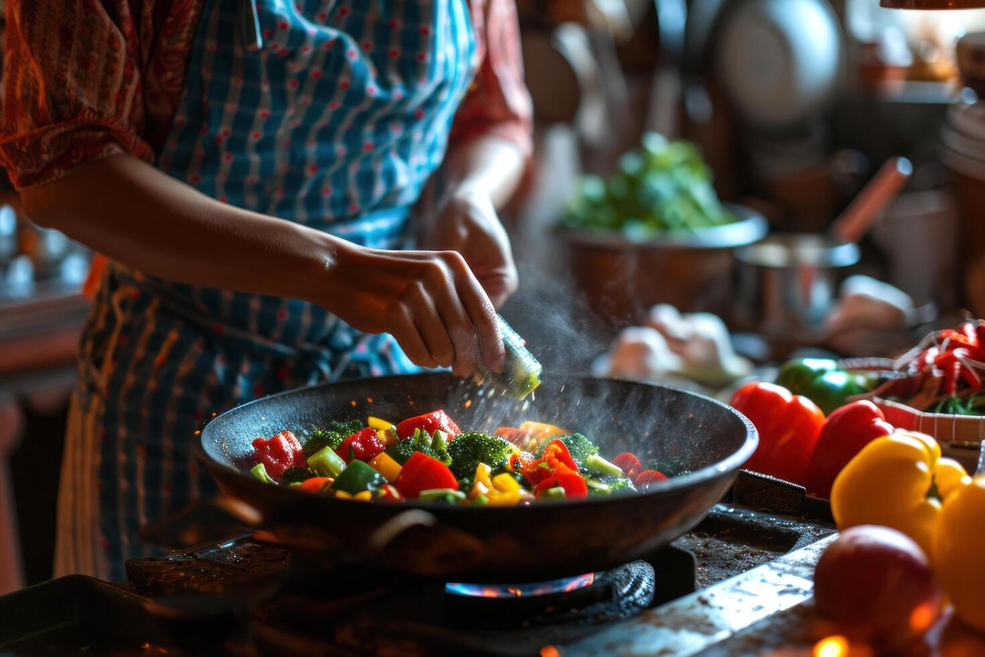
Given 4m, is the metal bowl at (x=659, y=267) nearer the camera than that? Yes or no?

Yes.

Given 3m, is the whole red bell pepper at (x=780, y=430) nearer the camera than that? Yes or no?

Yes.

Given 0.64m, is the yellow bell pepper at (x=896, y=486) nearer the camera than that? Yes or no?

No.

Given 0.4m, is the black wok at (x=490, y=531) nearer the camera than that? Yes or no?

No.

